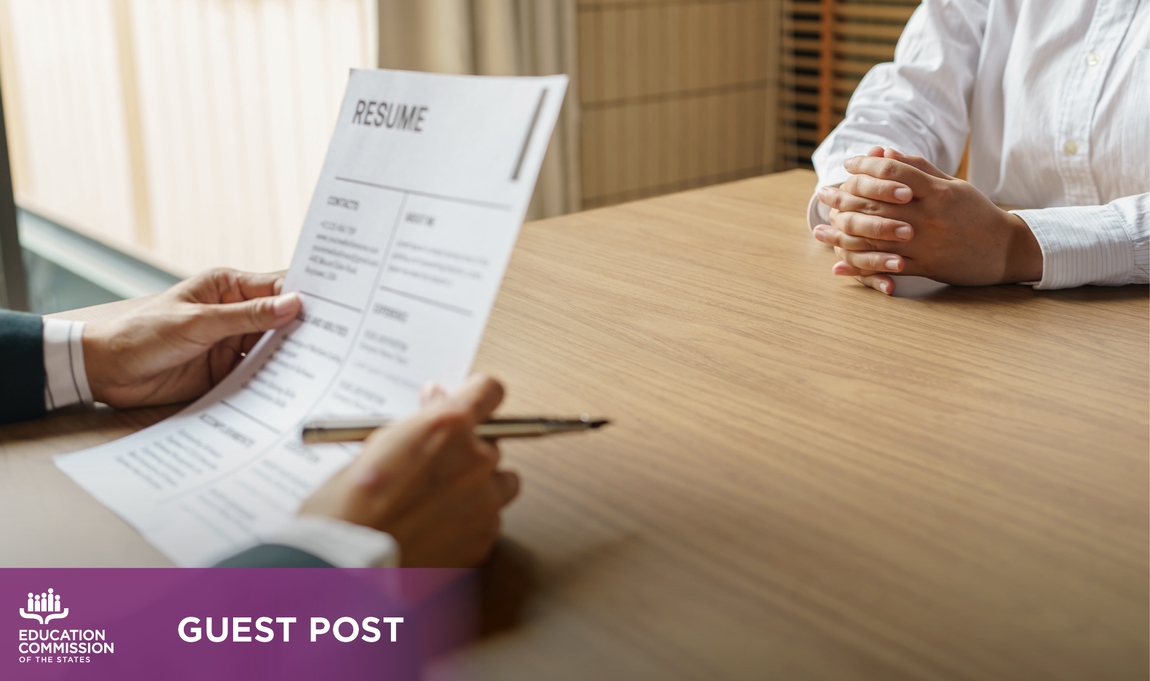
Prompt: I'd like the real length of the black and silver pen at pixel (481, 428), please. Use inches.
Response: ~5.3 inches

Prompt: Estimate the actual length of the resume paper at pixel (356, 312). Use inches.
Response: ~11.0 inches

Prompt: Tell me the distance between the resume paper at pixel (356, 312) and the black and silver pen at pixel (481, 428). Use inches.
Response: ~4.0 inches

Prompt: Say the depth of the resume paper at pixel (356, 312). Use inches.
Response: ~24.8 inches

